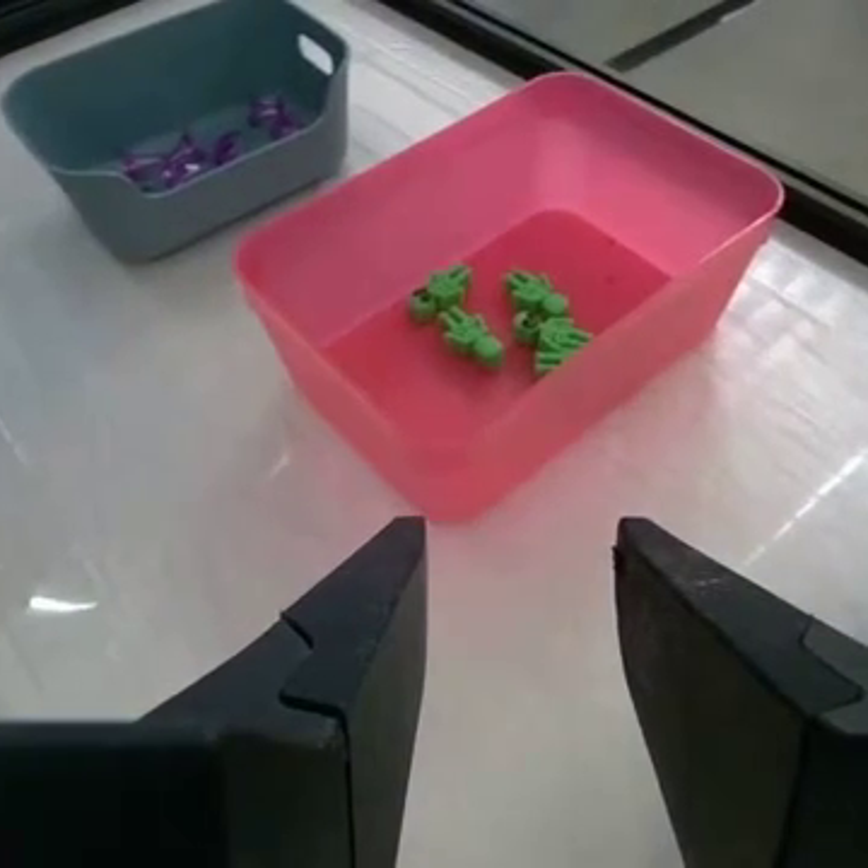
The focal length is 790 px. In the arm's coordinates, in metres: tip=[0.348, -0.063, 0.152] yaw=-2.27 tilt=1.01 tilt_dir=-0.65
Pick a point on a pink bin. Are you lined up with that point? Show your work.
Pink bin: at (567, 189)
Where the gripper would land if lowered straight down: (536, 807)
Error right in the picture ~ 0.029 m
Error up in the picture ~ 0.274 m
Picture right, in the arm's axes = (cos(yaw), sin(yaw)) = (cos(-2.27), sin(-2.27)) = (-0.644, -0.765)
Picture up, in the arm's axes = (-sin(yaw), cos(yaw)) = (0.765, -0.644)
Move = error right * picture right + error up * picture up = 0.029 * (-0.644, -0.765) + 0.274 * (0.765, -0.644) = (0.191, -0.199) m
Target = tip + move = (0.348, -0.063) + (0.191, -0.199) = (0.539, -0.262) m
Distance to move = sqrt(0.191**2 + (-0.199)**2) = 0.276 m
Lined up (within 0.02 m)? 0.276 >= 0.02, so no
